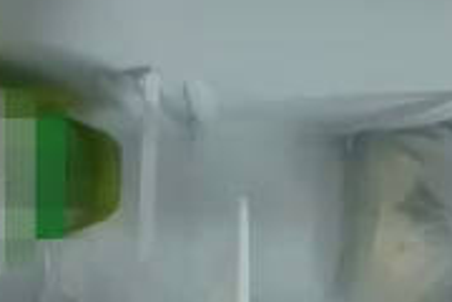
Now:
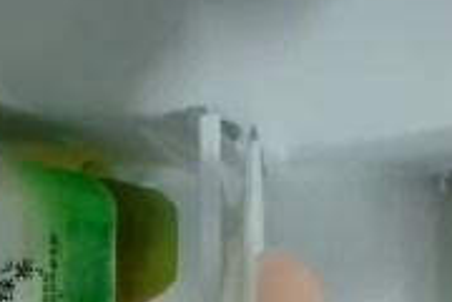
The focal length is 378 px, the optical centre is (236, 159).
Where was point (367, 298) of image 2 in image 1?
[279, 234]
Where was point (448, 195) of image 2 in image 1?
[353, 152]
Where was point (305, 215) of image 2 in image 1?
[230, 159]
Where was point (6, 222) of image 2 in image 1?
[5, 128]
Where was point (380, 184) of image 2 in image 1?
[295, 139]
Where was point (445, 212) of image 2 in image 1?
[349, 166]
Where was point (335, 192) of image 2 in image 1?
[258, 141]
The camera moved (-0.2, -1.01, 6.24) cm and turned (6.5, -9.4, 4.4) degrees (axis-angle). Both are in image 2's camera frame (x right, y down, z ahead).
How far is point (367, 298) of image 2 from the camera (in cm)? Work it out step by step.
In image 1: (279, 234)
Lens distortion: too large to triangulate
Depth by eye ≈ 39.6 cm
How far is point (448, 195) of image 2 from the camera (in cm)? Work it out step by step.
In image 1: (353, 152)
Lens distortion: too large to triangulate
Depth by eye ≈ 37.0 cm
